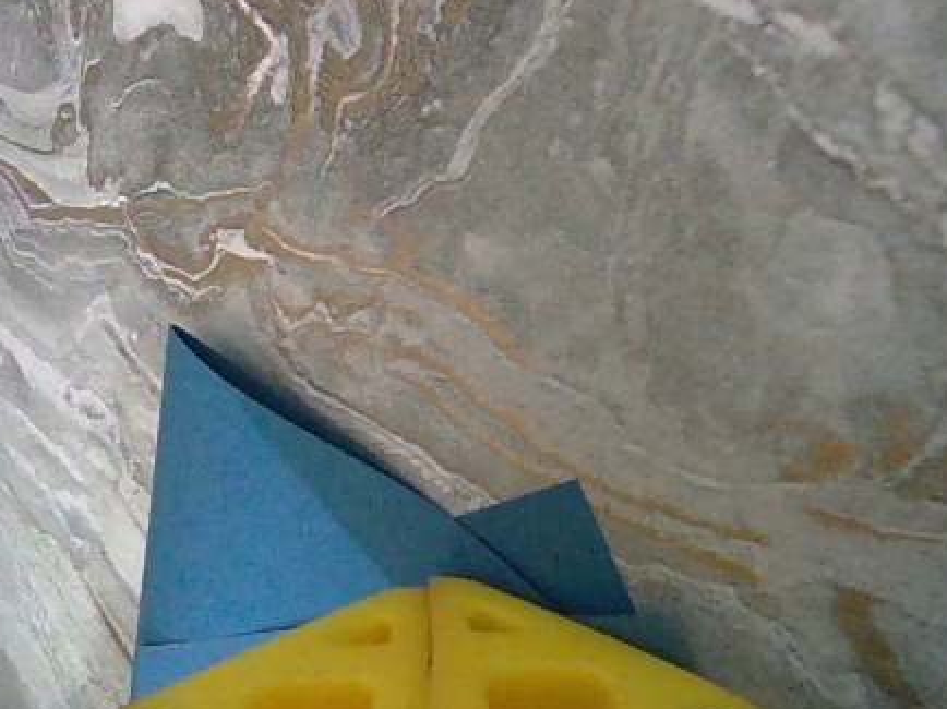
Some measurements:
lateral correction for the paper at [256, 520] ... left
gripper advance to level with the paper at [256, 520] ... 2.3 centimetres
